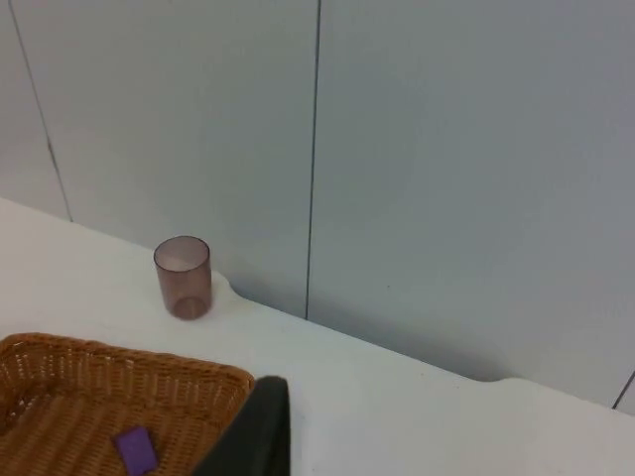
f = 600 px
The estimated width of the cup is seven centimetres.
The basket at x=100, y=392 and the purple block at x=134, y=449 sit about ten centimetres from each other.
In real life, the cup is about eleven centimetres long.
